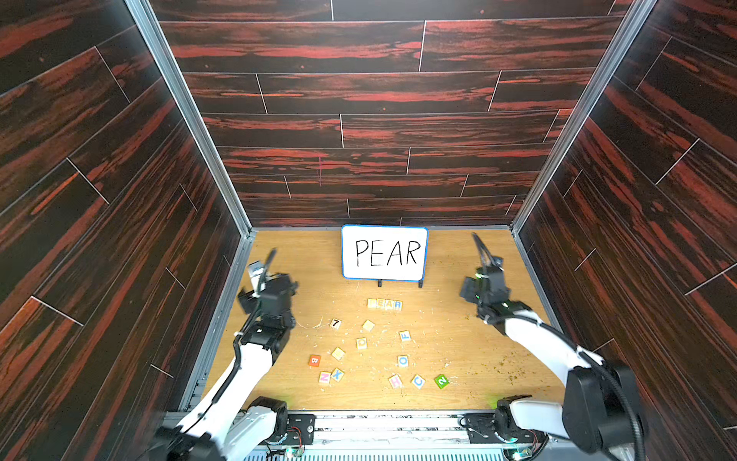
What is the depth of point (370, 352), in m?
0.881
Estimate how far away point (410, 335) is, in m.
0.903
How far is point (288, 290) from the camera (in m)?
0.625
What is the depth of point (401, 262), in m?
1.000
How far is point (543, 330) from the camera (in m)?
0.544
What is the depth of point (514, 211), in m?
1.190
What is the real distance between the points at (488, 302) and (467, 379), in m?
0.296
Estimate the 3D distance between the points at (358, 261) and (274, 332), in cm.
46.3
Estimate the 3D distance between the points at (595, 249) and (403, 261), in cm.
56.7
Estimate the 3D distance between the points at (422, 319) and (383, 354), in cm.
18.1
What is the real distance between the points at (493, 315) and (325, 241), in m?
0.732
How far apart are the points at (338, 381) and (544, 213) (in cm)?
95.3
